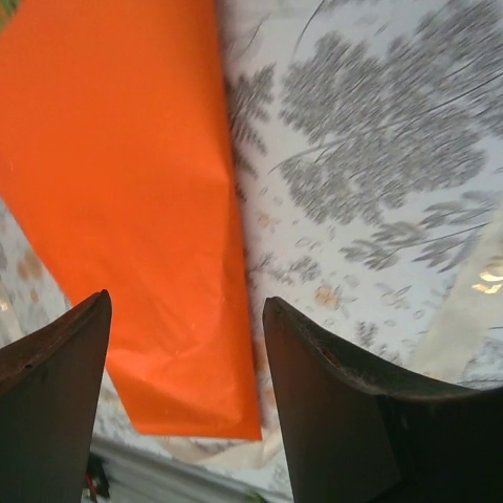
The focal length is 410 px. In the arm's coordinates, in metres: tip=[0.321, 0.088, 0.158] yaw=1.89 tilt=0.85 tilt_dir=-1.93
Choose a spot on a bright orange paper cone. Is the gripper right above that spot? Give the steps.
Bright orange paper cone: pixel (94, 125)
Going straight down, the gripper lands at: (346, 217)
Error right in the image ≈ -0.172 m
Error up in the image ≈ 0.047 m
Image right, in the arm's axes = (cos(yaw), sin(yaw)) = (cos(1.89), sin(1.89)) = (-0.314, 0.949)
Image up, in the arm's axes = (-sin(yaw), cos(yaw)) = (-0.949, -0.314)
Move = error right · image right + error up · image up = -0.172 · (-0.314, 0.949) + 0.047 · (-0.949, -0.314) = (0.009, -0.178) m
New position = tip + move = (0.321, 0.088) + (0.009, -0.178) = (0.330, -0.090) m
Distance to move = √(0.009² + (-0.178)²) = 0.178 m
Lined up (within 0.02 m)? 0.178 ≥ 0.02, so no
